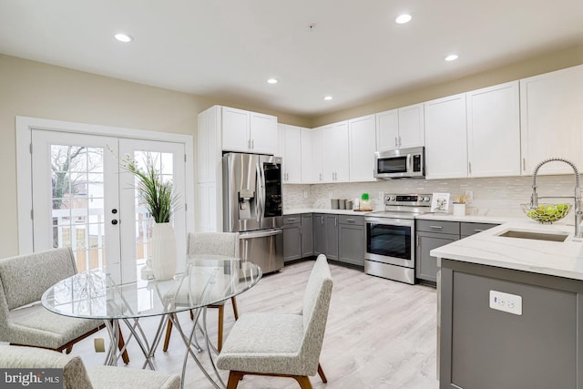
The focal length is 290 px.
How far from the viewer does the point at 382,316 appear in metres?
2.85

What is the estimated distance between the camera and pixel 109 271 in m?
2.09

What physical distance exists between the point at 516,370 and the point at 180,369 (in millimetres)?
2010

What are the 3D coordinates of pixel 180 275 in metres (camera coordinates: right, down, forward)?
(-0.77, 0.56, 2.00)

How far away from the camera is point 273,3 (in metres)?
2.23

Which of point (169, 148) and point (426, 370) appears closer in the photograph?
point (426, 370)

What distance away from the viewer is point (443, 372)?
1.57 meters

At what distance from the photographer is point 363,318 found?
2.81 m

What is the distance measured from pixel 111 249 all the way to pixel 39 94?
6.10ft

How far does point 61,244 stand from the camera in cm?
325

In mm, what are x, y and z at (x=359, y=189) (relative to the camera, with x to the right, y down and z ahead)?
(1185, -95, 5055)

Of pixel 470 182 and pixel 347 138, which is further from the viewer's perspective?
pixel 347 138

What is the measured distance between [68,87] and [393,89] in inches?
162

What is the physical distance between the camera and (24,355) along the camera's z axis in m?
0.71

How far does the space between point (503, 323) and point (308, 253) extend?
12.2 feet

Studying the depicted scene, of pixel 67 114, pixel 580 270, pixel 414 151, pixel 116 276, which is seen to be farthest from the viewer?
pixel 414 151

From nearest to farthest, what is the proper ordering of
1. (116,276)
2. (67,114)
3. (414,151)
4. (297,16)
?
(116,276)
(297,16)
(67,114)
(414,151)

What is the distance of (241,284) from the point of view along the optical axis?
1.79m

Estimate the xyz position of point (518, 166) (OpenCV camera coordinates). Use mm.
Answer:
(2508, -312, 3195)

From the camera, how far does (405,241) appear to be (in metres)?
3.81

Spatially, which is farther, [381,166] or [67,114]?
[381,166]

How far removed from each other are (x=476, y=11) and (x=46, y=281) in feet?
12.6

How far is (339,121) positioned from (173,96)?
9.25ft
